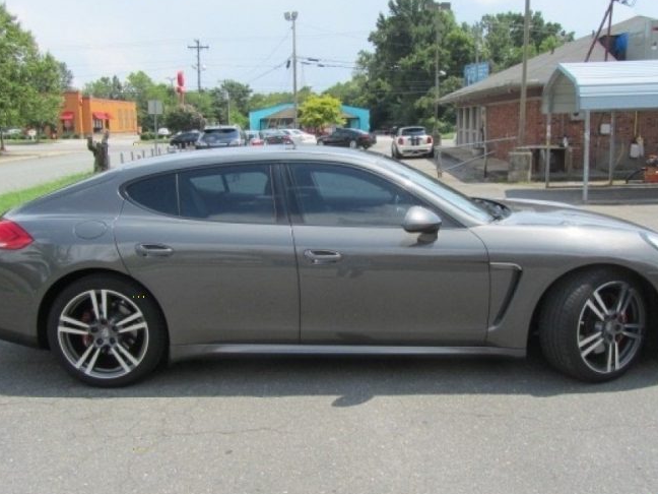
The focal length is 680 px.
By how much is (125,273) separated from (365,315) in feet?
4.85

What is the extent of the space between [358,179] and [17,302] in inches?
88.6

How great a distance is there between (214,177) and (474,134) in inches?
1140

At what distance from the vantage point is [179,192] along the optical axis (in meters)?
4.31

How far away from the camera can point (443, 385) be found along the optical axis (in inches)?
164

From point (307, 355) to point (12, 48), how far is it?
44.1 meters

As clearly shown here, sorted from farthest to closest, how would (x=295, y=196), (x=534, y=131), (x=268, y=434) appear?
(x=534, y=131)
(x=295, y=196)
(x=268, y=434)

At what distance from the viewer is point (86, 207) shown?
4297mm

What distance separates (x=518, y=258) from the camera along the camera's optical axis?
401 cm

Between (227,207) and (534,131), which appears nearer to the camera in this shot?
(227,207)

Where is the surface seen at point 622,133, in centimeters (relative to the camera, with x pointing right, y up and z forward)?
(903, 348, 2066)

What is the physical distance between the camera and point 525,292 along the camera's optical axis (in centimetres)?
403

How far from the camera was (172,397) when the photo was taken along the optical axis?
4.08 meters

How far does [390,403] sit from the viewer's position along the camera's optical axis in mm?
3919

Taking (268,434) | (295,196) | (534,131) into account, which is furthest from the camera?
(534,131)

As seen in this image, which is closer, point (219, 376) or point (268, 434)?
point (268, 434)

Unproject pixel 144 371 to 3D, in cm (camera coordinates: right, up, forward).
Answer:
(-115, -77, 422)

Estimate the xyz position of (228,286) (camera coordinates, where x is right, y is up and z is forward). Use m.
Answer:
(-0.60, -0.24, 4.09)

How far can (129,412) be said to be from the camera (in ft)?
12.8

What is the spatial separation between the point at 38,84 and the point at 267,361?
151 ft

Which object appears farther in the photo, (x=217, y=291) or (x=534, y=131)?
(x=534, y=131)

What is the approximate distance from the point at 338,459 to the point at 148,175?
221cm

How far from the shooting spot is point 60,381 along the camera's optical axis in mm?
4369
